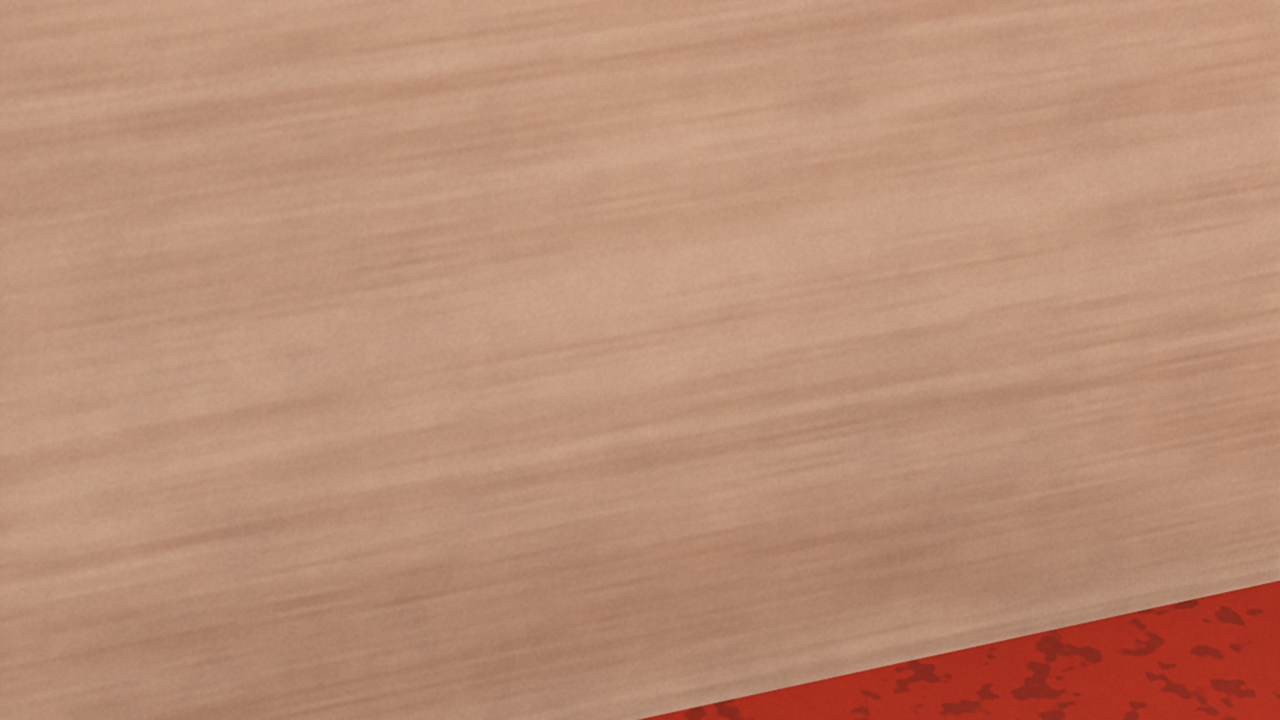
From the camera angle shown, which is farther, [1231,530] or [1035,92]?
[1231,530]

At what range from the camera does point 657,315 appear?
0.591m

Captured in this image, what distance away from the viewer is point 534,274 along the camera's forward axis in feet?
1.895

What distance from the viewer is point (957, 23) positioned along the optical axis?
0.586 metres

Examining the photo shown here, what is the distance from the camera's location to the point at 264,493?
1.897 feet

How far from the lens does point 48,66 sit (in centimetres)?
52.7

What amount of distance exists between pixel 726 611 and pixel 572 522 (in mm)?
38

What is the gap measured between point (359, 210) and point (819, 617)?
0.127m

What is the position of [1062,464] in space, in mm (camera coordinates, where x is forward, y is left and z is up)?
(641, -75, -18)

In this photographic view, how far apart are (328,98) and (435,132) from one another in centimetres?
1.9

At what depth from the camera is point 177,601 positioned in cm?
58.2

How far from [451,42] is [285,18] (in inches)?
1.08

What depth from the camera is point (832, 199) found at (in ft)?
1.946

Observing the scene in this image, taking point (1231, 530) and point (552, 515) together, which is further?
point (1231, 530)

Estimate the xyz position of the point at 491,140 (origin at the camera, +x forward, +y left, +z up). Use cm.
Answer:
(56.2, 2.3, 3.4)

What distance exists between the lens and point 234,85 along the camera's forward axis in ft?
1.772

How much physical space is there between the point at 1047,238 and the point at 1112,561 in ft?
0.240

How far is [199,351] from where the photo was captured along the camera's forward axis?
0.561 meters

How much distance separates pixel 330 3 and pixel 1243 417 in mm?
201

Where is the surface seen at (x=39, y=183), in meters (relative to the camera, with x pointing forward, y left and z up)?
(0.536, 0.089, 0.026)
